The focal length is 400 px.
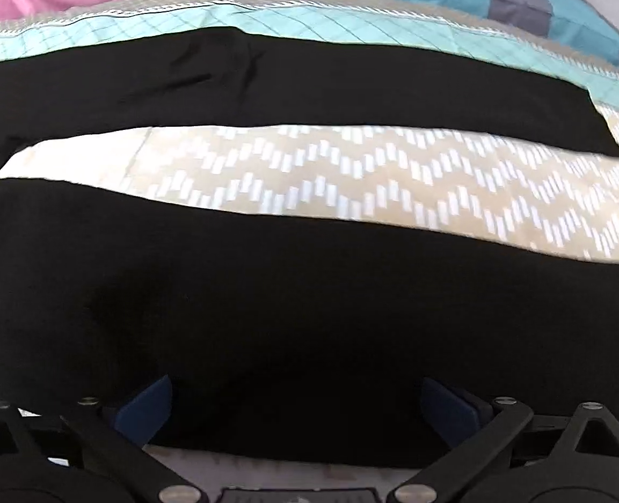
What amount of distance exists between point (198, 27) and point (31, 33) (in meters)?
0.227

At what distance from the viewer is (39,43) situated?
315mm

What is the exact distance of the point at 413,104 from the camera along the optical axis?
26.4 cm

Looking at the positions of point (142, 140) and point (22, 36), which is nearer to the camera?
point (142, 140)

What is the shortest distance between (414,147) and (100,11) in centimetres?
37.6

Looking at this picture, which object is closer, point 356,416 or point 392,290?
point 356,416

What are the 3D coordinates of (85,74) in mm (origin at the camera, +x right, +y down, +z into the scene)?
(-190, -156, 280)

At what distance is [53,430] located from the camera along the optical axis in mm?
71

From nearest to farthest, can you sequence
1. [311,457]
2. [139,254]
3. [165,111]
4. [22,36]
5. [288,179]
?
[311,457], [139,254], [288,179], [165,111], [22,36]

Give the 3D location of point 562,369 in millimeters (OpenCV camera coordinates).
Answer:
(107, 47, 139)

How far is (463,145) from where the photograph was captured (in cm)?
24.4

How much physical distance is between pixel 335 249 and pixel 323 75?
0.557 feet

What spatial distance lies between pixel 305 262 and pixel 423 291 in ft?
0.165

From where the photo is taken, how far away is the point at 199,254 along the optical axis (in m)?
0.161

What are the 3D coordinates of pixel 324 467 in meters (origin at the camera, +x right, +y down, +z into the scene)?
(0.005, 0.070, 0.117)

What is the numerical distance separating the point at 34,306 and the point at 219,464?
0.105 m

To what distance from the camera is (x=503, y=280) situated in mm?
167

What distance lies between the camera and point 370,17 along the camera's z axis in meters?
0.342

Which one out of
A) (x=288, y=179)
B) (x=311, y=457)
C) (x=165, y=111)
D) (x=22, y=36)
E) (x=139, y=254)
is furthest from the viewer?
(x=22, y=36)

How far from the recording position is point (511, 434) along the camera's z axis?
0.070 metres

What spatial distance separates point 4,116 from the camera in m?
0.250

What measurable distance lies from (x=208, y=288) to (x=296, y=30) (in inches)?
10.65
